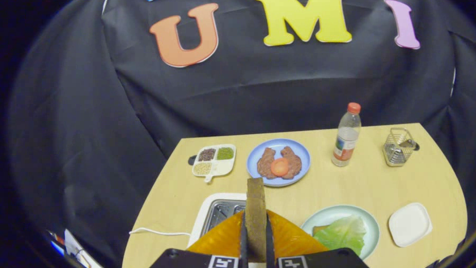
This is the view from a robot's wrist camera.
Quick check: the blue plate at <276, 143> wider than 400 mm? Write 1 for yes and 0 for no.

0

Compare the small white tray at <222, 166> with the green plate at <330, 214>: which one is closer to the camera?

The green plate

